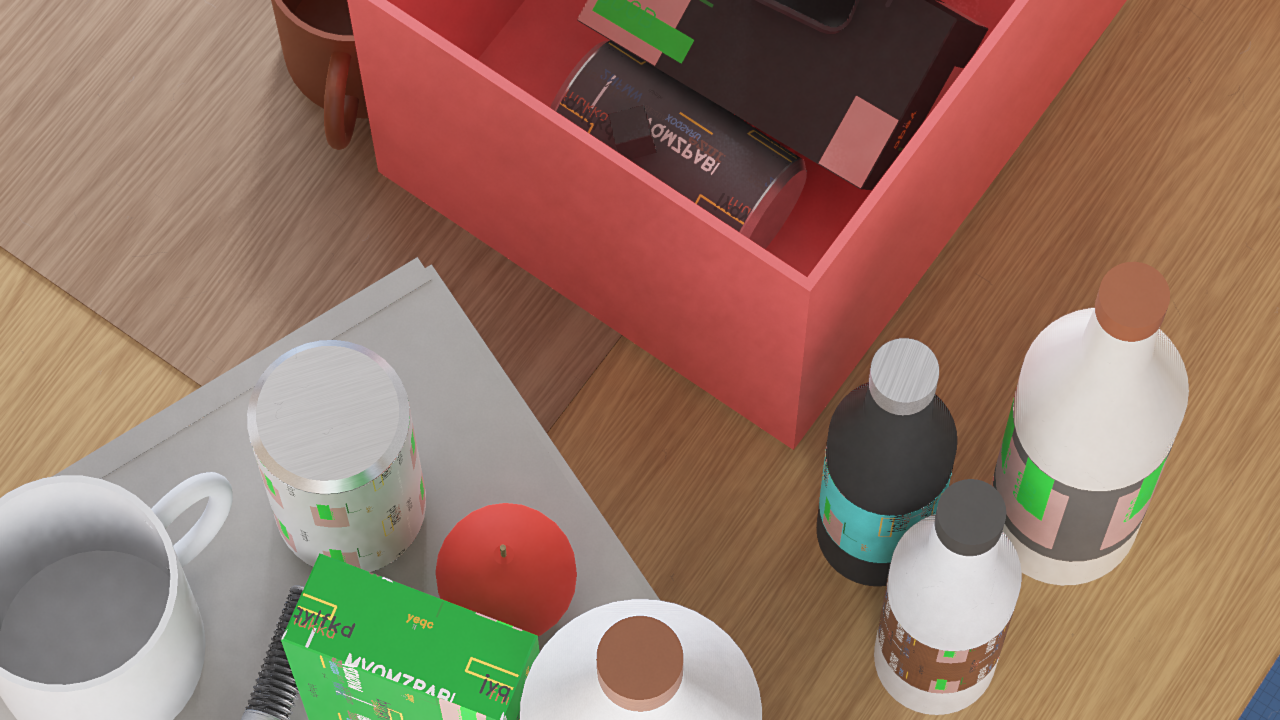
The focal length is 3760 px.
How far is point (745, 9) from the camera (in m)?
1.858
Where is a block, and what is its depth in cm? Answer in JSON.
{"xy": [632, 132], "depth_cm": 184.5}
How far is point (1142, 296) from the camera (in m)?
1.588
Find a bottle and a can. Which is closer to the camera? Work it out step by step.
Bottle: pixel (948, 602), depth ≈ 168.7 cm
Can: pixel (338, 454), depth ≈ 151.4 cm
Depths: 151.4 < 168.7
Closer: can
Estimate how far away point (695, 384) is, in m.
1.895
